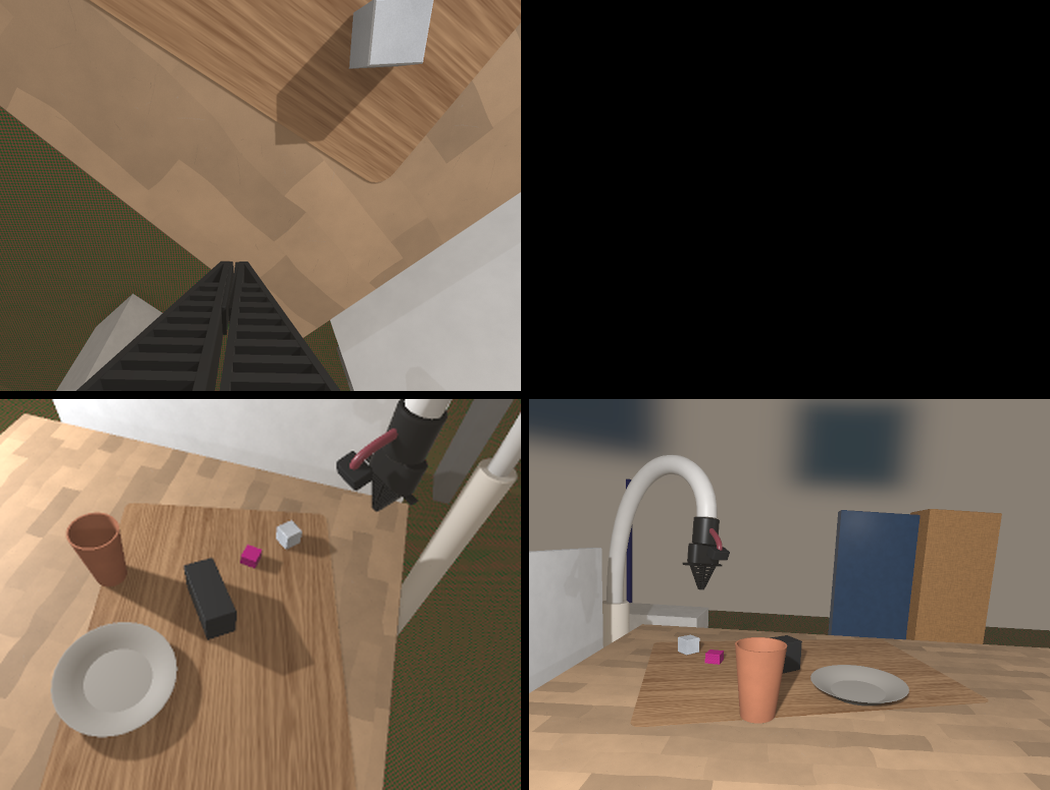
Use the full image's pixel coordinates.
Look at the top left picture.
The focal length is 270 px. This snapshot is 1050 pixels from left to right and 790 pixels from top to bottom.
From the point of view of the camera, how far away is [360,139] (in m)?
0.217

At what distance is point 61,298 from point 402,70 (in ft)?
5.498

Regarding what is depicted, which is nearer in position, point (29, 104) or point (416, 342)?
point (29, 104)

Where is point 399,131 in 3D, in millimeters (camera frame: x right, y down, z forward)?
(112, -52, 215)

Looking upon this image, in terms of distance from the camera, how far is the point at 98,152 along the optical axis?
0.700 feet

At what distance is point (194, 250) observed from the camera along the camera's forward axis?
0.832 feet

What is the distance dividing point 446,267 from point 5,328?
1971 millimetres

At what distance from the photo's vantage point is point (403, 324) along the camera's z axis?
0.359 meters

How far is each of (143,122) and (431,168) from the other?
0.796ft

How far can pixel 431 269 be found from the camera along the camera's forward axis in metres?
0.383

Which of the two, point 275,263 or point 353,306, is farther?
point 353,306

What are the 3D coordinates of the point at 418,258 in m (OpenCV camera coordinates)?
(0.158, 0.063, 0.268)

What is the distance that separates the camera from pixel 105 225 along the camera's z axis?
117.4 centimetres

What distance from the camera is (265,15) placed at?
18.1 cm

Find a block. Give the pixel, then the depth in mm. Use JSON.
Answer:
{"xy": [390, 32], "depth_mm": 157}

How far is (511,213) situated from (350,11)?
358mm

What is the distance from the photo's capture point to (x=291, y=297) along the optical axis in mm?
281

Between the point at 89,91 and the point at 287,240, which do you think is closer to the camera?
the point at 89,91
